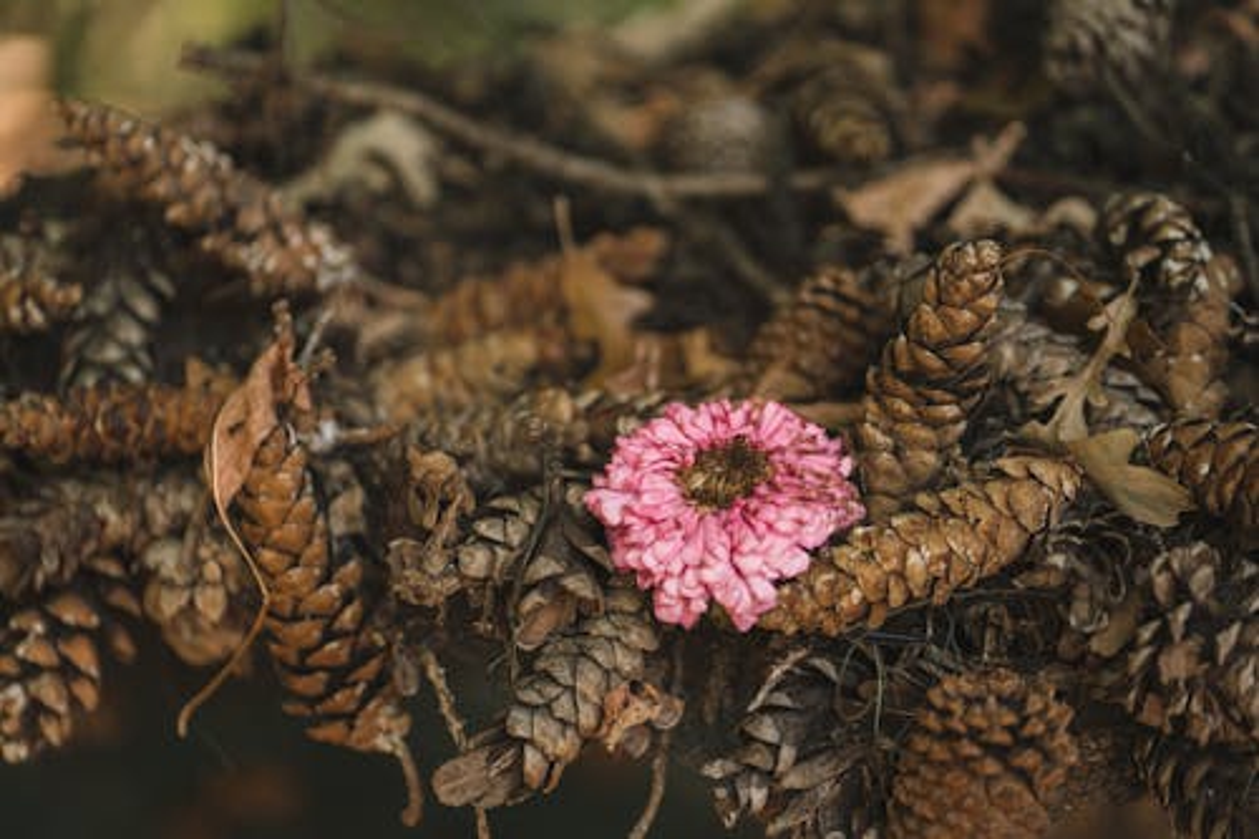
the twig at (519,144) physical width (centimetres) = 0.8
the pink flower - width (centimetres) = 5.6
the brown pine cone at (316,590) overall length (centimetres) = 11.2
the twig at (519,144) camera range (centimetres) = 61.8
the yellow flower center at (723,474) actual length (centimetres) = 2.0
